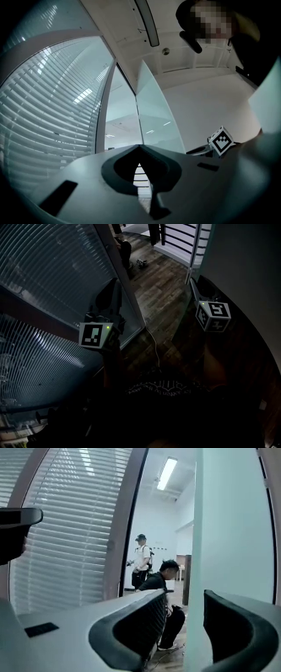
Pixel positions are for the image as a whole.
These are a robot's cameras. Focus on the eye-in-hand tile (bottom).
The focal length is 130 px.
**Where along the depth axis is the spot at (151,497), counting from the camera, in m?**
4.351 m

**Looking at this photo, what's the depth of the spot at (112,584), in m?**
0.458 m

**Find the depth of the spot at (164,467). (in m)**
2.087 m

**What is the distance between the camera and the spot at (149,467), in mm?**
2956 mm

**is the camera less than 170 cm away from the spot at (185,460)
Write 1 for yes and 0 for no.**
0

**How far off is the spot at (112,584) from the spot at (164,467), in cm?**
256.3 cm

